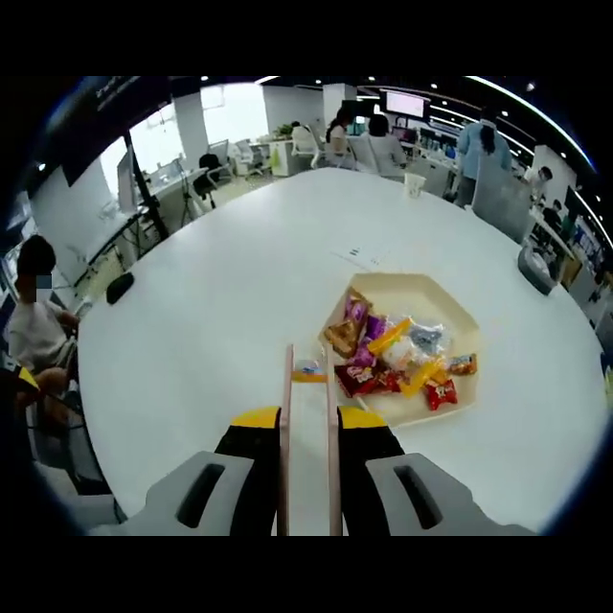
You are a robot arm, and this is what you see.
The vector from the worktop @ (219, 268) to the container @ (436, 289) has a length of 36.3 cm.
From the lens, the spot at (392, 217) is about 43.9 cm away.
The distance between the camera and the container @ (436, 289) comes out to 25.1 cm.
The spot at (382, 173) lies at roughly 136.2 cm from the camera.
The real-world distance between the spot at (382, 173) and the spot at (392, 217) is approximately 139.7 cm.
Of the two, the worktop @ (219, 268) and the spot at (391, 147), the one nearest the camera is the worktop @ (219, 268).
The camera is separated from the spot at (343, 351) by 21.2 cm.
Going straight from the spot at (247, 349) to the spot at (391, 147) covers 188.2 cm.
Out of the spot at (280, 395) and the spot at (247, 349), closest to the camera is the spot at (280, 395).
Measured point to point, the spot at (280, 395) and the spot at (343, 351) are 8.3 cm apart.
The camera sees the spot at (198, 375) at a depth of 21.9 cm.
